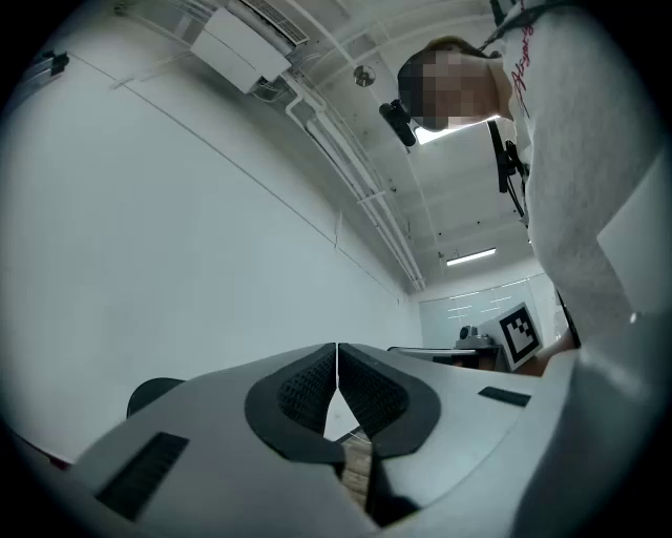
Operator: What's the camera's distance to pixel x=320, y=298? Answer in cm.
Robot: Looks like 137.2 cm.
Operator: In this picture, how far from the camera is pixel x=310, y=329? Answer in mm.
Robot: It's about 1181 mm away.
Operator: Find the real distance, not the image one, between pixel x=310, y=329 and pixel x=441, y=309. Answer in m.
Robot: Best guess: 4.168 m.
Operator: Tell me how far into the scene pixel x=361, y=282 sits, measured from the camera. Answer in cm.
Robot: Roughly 209.6 cm.
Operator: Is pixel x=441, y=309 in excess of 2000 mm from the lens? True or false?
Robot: True.
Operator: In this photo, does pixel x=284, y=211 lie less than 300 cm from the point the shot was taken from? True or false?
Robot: True.
